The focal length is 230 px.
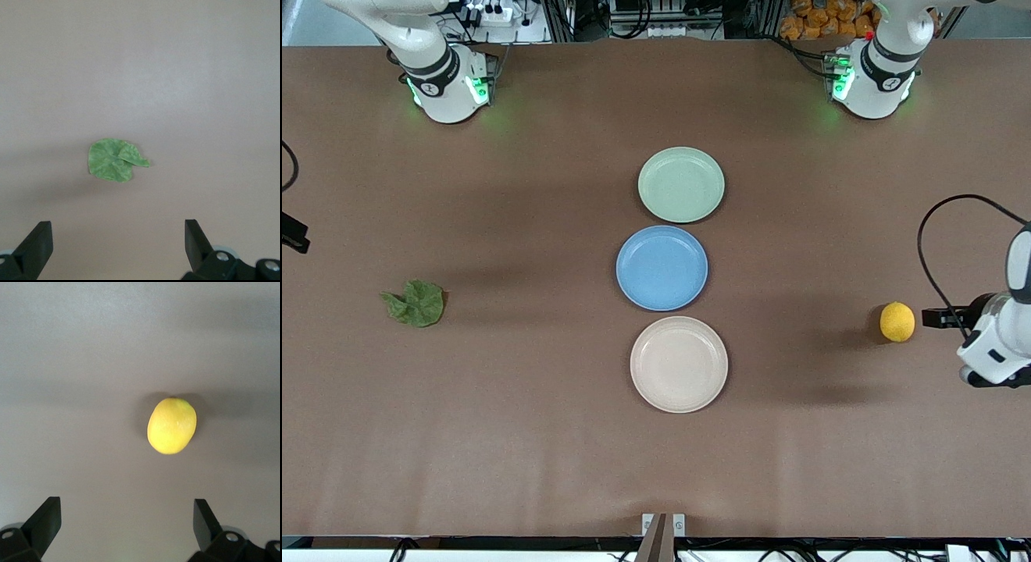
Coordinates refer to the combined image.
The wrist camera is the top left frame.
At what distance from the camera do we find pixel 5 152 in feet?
1.669

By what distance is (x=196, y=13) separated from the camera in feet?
1.661

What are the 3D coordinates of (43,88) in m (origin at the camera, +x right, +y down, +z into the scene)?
(-0.215, -0.116, 0.500)

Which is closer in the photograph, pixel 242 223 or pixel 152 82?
pixel 152 82

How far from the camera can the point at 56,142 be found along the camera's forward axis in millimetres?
515

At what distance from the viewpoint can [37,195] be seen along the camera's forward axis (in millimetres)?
526

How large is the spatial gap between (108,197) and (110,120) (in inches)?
7.25

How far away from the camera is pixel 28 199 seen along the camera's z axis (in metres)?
0.525

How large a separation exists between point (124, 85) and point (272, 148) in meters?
0.389

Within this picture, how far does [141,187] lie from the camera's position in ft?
1.780

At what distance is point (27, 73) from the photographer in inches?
19.42

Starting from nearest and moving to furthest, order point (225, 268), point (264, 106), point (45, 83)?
point (225, 268)
point (45, 83)
point (264, 106)

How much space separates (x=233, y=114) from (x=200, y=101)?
0.087 meters

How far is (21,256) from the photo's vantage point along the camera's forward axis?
0.111 meters

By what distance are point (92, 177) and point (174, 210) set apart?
0.217 m

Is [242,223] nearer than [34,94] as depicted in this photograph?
No

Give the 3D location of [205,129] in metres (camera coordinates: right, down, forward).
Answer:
(0.155, -0.026, 0.538)

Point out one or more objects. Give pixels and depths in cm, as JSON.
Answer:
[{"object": "lettuce", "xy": [114, 160], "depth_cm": 52.9}]
